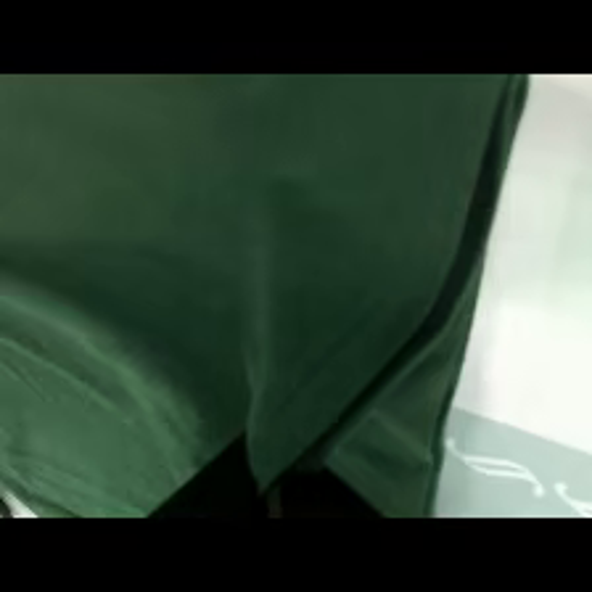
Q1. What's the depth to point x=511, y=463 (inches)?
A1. about 8.4 in

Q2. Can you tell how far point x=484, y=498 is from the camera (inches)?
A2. about 9.0 in

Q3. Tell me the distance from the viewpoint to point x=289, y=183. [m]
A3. about 0.204 m

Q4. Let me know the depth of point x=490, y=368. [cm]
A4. about 19.8 cm

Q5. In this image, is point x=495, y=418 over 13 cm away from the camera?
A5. yep

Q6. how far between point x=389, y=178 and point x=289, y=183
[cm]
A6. about 3.5 cm

